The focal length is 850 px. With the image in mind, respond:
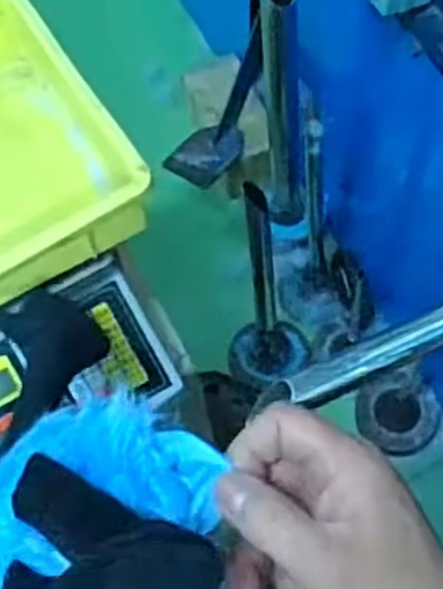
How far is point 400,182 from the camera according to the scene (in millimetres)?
1074

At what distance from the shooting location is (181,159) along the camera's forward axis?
1.167 m

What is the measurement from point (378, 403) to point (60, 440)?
2.343ft

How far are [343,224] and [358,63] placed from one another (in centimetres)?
21.5

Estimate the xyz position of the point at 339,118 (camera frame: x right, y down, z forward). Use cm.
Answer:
(15.3, -22.8, 109.6)

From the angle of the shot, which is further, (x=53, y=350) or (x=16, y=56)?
(x=16, y=56)

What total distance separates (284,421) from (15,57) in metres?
0.468

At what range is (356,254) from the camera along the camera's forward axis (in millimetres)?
1145

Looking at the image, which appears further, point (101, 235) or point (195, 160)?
point (195, 160)

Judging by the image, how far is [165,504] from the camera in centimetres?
35.5

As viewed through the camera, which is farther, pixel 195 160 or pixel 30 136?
pixel 195 160

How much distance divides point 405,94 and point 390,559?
0.794 meters

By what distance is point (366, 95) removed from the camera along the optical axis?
3.483ft

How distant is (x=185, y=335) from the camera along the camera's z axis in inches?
50.86

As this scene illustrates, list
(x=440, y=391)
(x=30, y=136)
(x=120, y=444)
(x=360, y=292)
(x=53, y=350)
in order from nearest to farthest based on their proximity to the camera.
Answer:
(x=120, y=444), (x=53, y=350), (x=30, y=136), (x=440, y=391), (x=360, y=292)

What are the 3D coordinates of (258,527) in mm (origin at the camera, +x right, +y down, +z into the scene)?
(15, 95, 340)

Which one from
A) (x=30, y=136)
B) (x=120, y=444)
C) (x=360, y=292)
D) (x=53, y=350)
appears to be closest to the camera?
(x=120, y=444)

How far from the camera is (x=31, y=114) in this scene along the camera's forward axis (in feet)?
2.297

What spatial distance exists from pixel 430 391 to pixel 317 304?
0.201 metres

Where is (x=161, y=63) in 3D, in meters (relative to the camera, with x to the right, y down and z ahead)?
(-0.098, -0.380, 1.410)

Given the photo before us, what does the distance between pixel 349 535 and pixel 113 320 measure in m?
0.342

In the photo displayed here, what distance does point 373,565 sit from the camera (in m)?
0.330

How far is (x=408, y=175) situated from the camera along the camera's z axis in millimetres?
1064
